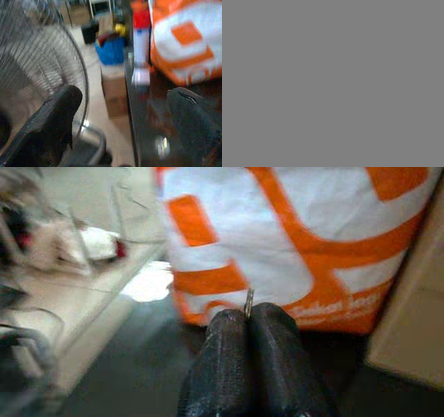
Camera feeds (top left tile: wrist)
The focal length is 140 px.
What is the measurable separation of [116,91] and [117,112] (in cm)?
16.0

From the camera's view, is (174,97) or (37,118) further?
(174,97)

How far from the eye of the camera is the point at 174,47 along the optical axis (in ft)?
1.20

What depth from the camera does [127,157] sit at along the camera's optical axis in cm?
83.5

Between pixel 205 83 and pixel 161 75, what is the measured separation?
130mm

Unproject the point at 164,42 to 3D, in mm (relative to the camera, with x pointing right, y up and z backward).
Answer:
(143, 115, -371)

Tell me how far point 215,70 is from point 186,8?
0.19 metres

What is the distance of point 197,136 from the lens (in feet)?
0.22

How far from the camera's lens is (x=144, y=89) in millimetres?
451

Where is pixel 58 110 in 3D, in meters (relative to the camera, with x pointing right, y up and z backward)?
(-0.027, -0.013, -0.071)

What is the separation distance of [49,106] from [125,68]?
1.663 feet

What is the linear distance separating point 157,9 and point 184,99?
13.75 inches

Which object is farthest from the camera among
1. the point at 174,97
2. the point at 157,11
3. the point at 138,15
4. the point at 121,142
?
the point at 121,142

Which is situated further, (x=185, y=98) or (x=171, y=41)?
(x=171, y=41)

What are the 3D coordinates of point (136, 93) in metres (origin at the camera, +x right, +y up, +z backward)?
(0.080, -0.026, -0.444)

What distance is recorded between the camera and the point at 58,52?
11.74 inches

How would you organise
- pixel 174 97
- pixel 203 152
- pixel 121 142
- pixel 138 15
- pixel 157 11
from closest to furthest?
pixel 203 152 → pixel 174 97 → pixel 157 11 → pixel 138 15 → pixel 121 142

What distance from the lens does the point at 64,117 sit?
76 millimetres

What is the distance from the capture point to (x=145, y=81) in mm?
472

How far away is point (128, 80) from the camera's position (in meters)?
0.50

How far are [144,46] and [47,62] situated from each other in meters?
0.33

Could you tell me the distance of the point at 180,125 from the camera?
0.08m

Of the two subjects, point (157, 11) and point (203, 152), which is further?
point (157, 11)
